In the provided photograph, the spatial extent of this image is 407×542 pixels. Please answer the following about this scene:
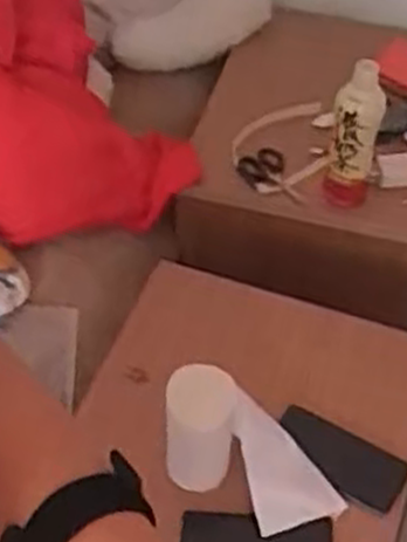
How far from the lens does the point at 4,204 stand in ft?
4.771

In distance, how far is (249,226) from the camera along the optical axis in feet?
5.043

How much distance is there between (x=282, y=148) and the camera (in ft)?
5.170

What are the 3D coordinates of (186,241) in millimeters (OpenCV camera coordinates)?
(-29, -49, 1611)

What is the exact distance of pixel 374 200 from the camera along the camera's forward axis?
1.472 meters

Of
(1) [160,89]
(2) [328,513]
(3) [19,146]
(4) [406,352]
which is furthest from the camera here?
(1) [160,89]

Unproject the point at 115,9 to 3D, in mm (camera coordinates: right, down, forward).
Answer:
(-167, -486, 1794)

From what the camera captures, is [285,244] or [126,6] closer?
[285,244]

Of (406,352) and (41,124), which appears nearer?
(406,352)

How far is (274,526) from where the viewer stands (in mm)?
1028

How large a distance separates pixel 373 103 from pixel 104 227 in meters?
0.457

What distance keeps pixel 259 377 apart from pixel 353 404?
130mm

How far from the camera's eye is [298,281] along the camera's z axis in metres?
1.642

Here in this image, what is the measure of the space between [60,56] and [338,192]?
0.516 metres

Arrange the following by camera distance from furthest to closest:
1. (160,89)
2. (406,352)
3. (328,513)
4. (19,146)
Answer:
(160,89) → (19,146) → (406,352) → (328,513)

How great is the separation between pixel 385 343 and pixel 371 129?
313mm

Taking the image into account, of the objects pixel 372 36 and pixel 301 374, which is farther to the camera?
pixel 372 36

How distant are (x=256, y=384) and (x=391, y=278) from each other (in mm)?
412

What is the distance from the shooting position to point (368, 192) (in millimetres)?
1455

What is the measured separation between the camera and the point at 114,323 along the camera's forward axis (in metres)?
1.491

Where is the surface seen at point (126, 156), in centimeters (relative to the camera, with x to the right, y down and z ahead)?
(-12.3, -18.2, 151.4)

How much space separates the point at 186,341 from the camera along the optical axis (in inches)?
48.92

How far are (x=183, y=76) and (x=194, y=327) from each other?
0.696 metres
